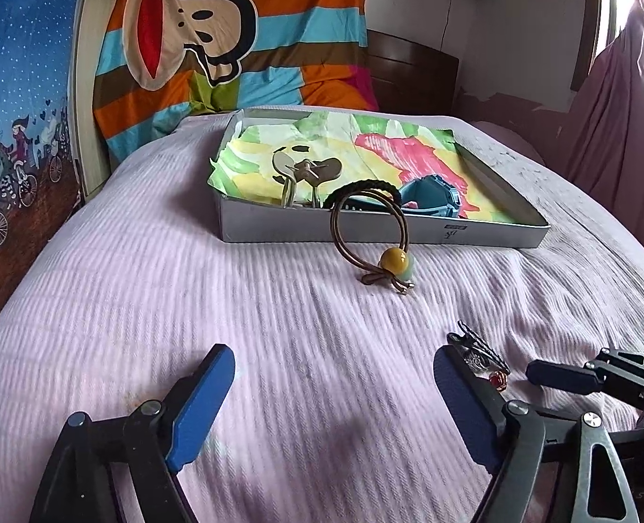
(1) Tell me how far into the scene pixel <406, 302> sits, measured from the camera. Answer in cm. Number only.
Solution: 18.2
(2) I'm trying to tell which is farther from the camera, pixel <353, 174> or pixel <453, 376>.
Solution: pixel <353, 174>
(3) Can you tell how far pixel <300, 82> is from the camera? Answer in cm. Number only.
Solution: 111.2
